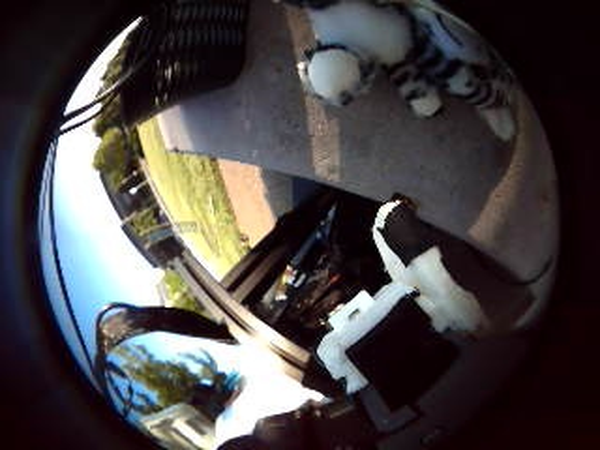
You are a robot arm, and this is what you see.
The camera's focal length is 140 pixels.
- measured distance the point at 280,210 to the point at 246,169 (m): 0.427
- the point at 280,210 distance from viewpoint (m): 1.121
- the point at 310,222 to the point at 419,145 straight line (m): 0.215
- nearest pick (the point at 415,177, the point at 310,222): point at 415,177
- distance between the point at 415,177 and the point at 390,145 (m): 0.038
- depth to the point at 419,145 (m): 0.088
